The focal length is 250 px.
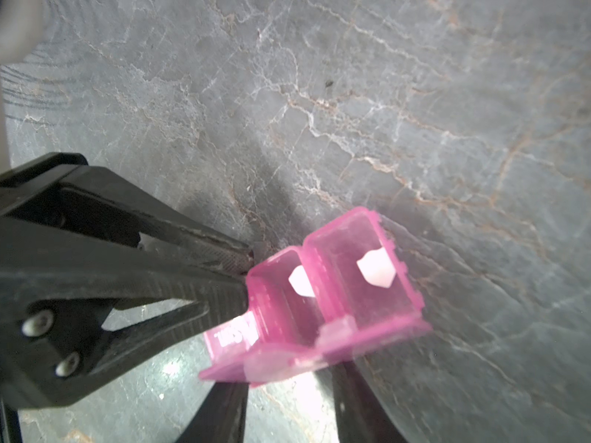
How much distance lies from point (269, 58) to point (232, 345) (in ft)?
0.443

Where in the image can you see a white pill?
(375, 270)

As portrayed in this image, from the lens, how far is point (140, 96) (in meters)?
0.175

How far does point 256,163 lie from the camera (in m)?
0.131

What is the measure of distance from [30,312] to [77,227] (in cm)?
3.9

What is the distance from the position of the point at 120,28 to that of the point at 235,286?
0.228 meters

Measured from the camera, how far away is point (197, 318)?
0.301 ft

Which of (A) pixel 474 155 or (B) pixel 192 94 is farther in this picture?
(B) pixel 192 94

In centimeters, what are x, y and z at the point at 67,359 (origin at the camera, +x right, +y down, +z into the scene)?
(-8.0, 4.5, 8.5)

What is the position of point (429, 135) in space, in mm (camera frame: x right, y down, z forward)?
(53, -32, 100)

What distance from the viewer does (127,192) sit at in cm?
10.3

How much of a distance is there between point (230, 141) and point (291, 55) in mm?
52

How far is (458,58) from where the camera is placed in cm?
9.8

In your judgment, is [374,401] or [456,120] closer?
[374,401]

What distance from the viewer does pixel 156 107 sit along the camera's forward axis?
6.58 inches

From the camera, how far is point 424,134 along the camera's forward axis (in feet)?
0.329

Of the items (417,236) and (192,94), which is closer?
(417,236)

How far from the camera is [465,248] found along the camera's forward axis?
92mm
